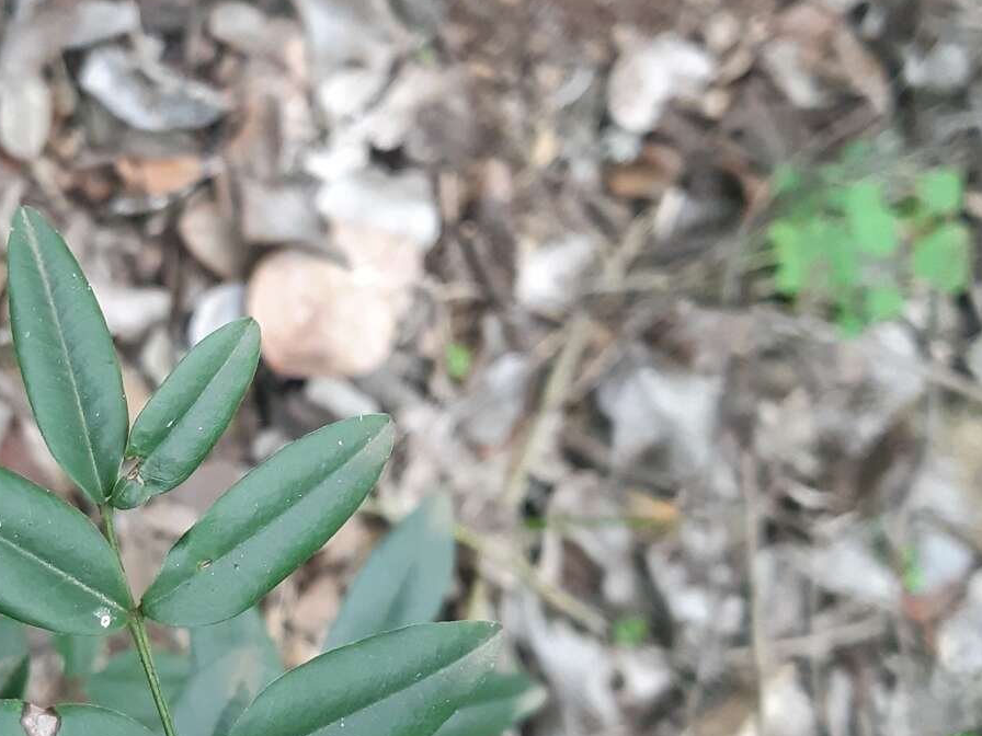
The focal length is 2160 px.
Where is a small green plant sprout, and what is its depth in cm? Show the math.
Pixel: (868, 239)
Opposite edges: (769, 248), (967, 228)
Span in pixels = √((967 - 769)² + (248 - 228)²) = 199 px
True span ≈ 5.3 cm
Depth = focal length × true span / span in pixels = 2160 × 5.3 / 199 = 57.5 cm
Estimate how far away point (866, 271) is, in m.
0.579
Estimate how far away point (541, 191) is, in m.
0.563
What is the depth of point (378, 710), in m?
0.280
